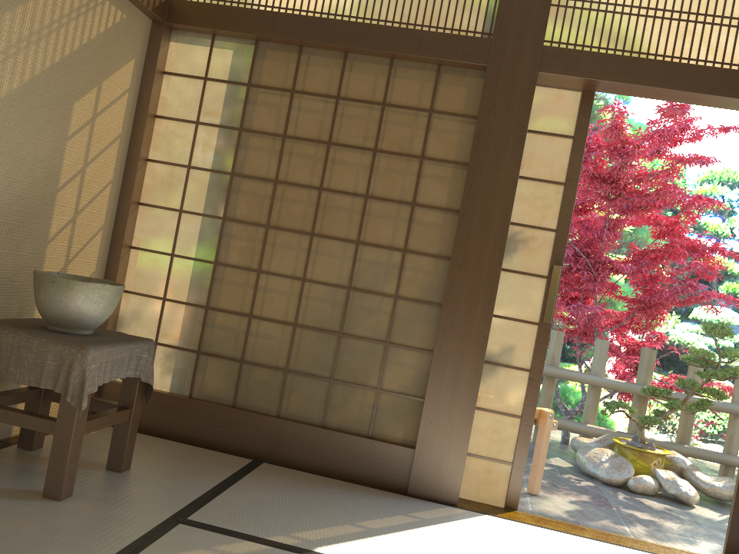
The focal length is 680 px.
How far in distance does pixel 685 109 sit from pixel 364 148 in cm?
267

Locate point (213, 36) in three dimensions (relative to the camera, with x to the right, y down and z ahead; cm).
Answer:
(-87, -134, 382)

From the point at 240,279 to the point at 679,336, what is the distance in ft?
24.5

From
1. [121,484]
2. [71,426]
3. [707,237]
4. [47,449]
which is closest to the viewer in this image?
[71,426]

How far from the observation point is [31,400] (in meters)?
3.01

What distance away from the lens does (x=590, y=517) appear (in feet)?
13.2

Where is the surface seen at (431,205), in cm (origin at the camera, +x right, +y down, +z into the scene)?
(33, -38, 358)

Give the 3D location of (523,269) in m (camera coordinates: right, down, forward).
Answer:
(0.82, -0.04, 3.60)

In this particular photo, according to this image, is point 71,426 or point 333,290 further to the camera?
point 333,290

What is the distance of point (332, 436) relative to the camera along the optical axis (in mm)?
3572

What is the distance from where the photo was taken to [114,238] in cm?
377

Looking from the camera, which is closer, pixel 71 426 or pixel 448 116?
pixel 71 426

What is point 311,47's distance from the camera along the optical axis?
3718mm

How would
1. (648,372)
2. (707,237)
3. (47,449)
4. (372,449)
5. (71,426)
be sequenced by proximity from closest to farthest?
1. (71,426)
2. (47,449)
3. (372,449)
4. (648,372)
5. (707,237)

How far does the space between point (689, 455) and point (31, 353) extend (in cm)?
523

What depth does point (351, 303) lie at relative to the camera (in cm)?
363

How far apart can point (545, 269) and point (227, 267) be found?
172cm

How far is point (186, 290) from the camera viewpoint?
3789 millimetres

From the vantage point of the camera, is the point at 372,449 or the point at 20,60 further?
the point at 372,449

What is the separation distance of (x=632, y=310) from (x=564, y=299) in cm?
116

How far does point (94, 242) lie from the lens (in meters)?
3.63

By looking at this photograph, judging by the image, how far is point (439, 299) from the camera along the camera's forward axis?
3.56 metres

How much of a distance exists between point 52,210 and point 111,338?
2.63 ft
